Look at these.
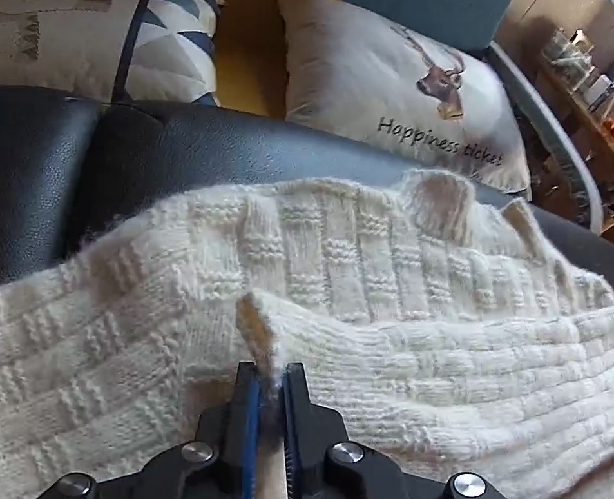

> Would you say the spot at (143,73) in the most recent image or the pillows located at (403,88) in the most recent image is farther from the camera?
the pillows located at (403,88) in the most recent image
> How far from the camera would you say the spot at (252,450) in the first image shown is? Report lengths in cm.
approximately 8.0 cm
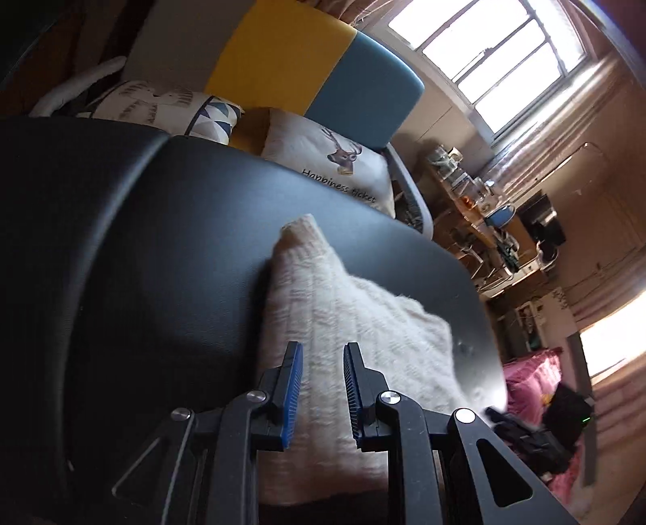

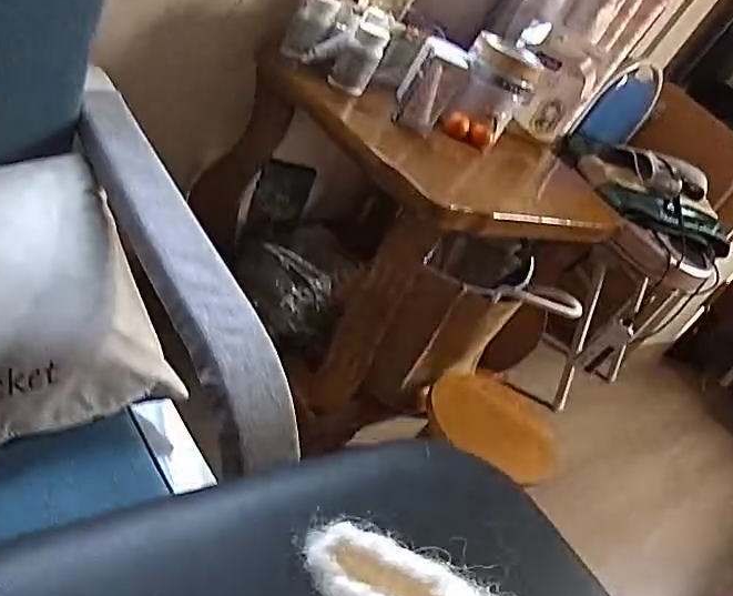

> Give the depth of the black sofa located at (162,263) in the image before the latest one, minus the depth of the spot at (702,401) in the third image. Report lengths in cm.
-187.3 cm
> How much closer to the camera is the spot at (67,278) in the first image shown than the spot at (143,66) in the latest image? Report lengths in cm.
90.7 cm
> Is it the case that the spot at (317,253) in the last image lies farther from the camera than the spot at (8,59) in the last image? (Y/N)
Y
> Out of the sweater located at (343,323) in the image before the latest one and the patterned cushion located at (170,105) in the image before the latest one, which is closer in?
the sweater
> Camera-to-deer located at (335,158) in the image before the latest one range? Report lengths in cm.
approximately 71.9 cm
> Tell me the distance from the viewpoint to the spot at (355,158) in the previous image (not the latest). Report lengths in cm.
approximately 76.4 cm
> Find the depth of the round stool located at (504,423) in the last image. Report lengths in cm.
approximately 113.3 cm
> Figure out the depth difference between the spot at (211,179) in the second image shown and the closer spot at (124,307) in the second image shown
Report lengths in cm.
approximately 13.4 cm
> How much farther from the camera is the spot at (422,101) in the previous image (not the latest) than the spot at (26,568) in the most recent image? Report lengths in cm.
63.9 cm
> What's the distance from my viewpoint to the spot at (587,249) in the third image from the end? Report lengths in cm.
approximately 38.5 cm
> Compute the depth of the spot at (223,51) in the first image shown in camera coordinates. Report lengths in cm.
approximately 58.2 cm
